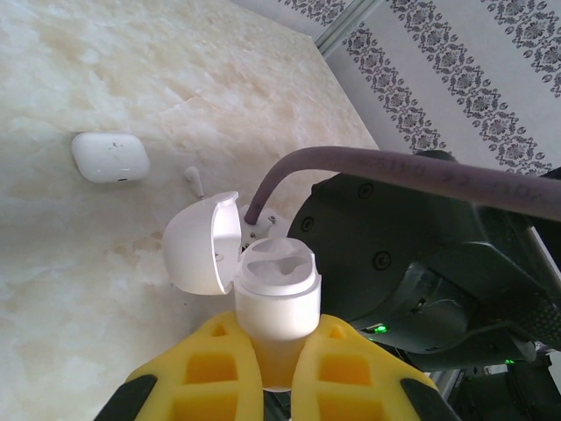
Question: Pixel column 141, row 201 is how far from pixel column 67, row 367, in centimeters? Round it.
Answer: 14cm

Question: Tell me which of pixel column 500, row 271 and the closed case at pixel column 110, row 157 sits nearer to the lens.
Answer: Pixel column 500, row 271

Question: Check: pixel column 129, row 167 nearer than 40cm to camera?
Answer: Yes

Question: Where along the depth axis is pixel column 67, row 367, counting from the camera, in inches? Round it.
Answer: 8in

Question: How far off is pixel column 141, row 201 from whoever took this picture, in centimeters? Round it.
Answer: 30cm

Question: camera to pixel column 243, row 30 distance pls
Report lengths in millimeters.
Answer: 613mm

